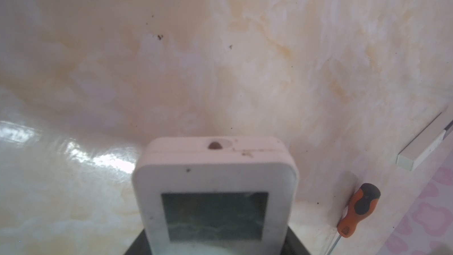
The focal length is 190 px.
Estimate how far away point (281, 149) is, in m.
0.06
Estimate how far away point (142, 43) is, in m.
0.10
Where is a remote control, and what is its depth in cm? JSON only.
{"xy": [214, 176], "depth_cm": 6.0}
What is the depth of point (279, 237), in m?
0.07
